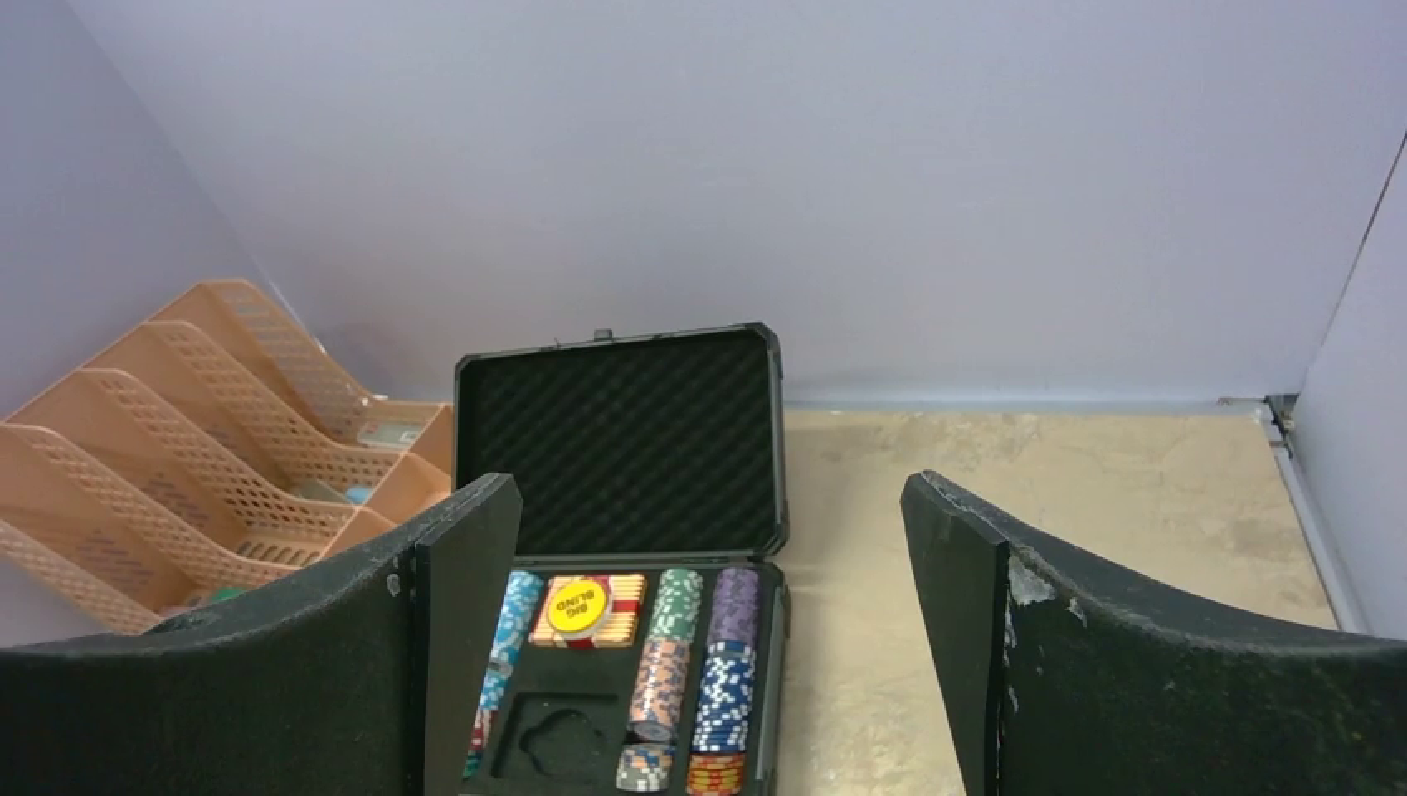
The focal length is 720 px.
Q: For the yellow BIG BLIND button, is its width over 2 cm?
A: yes
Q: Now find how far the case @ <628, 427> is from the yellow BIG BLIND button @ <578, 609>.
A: approx. 18.0 cm
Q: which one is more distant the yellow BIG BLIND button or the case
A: the case
